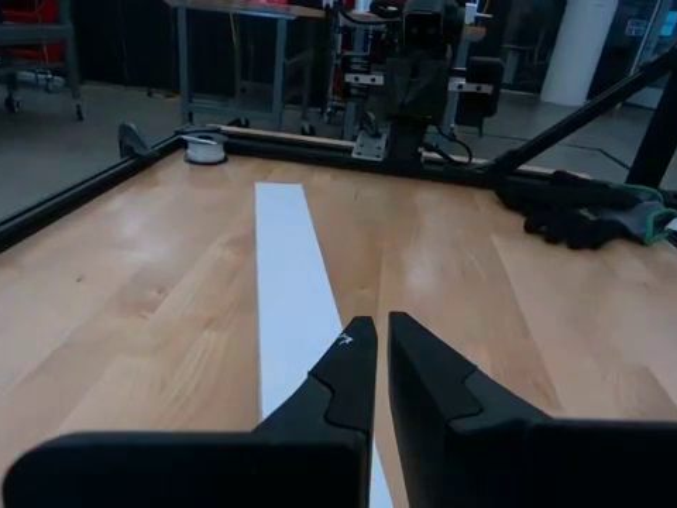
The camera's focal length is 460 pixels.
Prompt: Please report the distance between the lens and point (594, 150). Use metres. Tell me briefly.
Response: The camera sees point (594, 150) at a depth of 3.83m.

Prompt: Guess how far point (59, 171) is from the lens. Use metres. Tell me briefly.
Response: The estimated depth of point (59, 171) from the camera is 2.69m.

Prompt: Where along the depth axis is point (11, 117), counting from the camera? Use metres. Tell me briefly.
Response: Looking through the camera, point (11, 117) is about 3.60m away.

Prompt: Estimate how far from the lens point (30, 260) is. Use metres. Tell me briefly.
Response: From the lens, point (30, 260) is about 0.41m away.

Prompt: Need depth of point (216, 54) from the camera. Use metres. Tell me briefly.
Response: Point (216, 54) is at a depth of 3.85m.

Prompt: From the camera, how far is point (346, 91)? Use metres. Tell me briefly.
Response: The distance between the lens and point (346, 91) is 0.57m.

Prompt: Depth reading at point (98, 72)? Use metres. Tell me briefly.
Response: The camera sees point (98, 72) at a depth of 4.43m.

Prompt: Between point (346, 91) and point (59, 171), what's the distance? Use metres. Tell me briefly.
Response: Between point (346, 91) and point (59, 171), the distance is 2.71m.

